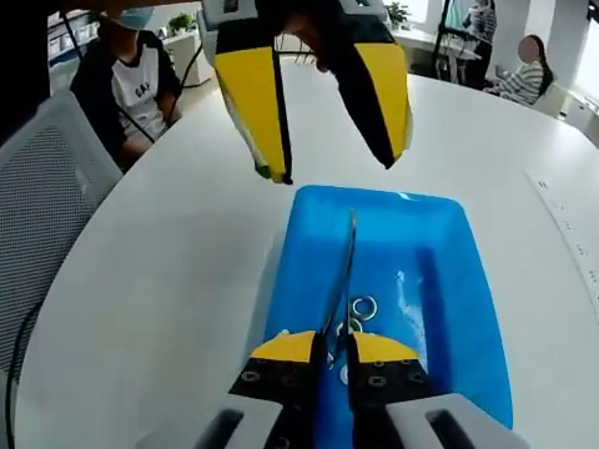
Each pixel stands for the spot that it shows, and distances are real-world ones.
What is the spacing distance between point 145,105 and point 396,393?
91.2cm

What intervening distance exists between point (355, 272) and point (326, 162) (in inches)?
5.87

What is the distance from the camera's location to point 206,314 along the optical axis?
17.6cm

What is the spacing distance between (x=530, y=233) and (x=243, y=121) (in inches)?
12.02

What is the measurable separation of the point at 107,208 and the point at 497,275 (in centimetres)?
41.6

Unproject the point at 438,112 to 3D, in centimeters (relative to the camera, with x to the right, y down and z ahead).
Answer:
(25.8, -21.3, 41.7)

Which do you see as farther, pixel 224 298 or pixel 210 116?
pixel 210 116

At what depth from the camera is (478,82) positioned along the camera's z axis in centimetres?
162.6

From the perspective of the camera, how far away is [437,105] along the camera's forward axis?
444 millimetres

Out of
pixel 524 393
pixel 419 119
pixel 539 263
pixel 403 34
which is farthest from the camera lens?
pixel 403 34

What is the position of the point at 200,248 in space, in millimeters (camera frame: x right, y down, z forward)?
(-86, 21, 216)

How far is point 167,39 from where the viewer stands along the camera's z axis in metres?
2.474

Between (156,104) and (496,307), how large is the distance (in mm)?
986

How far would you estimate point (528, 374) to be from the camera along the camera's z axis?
11.6 cm

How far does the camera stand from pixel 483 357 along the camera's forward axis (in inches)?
4.12

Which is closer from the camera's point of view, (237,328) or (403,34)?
(237,328)

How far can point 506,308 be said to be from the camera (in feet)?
0.521

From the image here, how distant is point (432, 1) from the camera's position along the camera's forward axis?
239.2 centimetres

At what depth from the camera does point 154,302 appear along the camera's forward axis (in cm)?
18.1

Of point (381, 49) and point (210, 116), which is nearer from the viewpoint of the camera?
point (381, 49)

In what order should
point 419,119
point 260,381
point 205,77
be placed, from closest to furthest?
point 260,381
point 419,119
point 205,77

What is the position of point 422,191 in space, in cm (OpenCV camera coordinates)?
(13.1, -3.5, 25.9)

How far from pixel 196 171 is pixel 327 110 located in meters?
0.234
